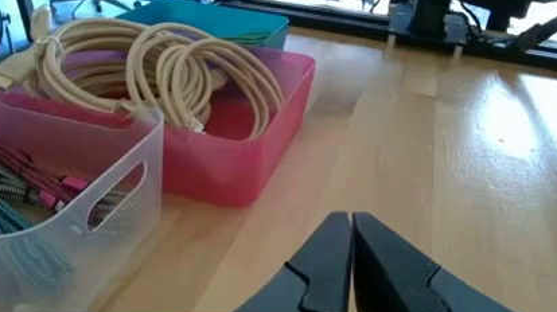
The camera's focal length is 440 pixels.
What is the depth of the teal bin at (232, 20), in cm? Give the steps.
Actual size ≈ 19.9 cm
Edges: (136, 8), (286, 33)
Size in pixels = √((286 − 136)² + (33 − 8)²) = 152 px
Distance from the camera = focal length × actual size / size in pixels = 440 × 19.9 / 152 = 57.6 cm
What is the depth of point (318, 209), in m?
0.35
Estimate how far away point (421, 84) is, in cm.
58.9
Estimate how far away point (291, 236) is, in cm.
32.5
